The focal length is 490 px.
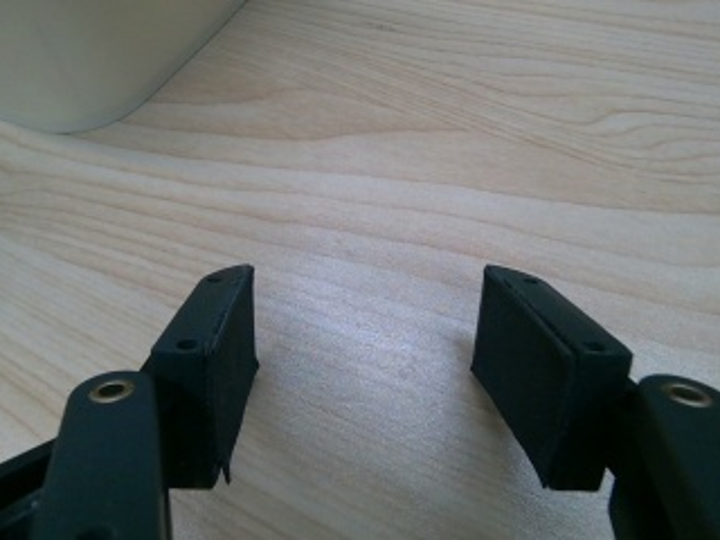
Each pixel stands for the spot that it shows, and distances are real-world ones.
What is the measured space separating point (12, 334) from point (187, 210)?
53 millimetres

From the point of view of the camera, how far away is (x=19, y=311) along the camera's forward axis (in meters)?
0.116

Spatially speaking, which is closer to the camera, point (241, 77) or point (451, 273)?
point (451, 273)

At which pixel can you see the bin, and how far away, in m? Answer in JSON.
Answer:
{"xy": [39, 57], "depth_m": 0.126}

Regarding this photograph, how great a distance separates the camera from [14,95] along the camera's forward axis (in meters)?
0.139

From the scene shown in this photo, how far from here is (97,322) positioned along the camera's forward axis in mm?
115

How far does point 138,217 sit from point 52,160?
39 mm

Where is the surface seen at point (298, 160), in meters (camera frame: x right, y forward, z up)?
(-0.018, 0.143, 0.032)

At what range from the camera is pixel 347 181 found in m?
0.139

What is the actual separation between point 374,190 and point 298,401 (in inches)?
2.46

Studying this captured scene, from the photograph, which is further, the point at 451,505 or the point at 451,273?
the point at 451,273

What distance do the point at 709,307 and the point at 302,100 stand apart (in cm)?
12.5

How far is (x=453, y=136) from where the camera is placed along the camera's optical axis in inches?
5.86

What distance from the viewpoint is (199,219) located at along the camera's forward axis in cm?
13.2

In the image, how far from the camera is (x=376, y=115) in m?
0.153

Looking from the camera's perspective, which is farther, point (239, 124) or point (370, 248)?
point (239, 124)

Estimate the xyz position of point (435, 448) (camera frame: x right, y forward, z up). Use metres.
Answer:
(0.015, 0.101, -0.037)

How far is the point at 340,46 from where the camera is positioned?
172mm
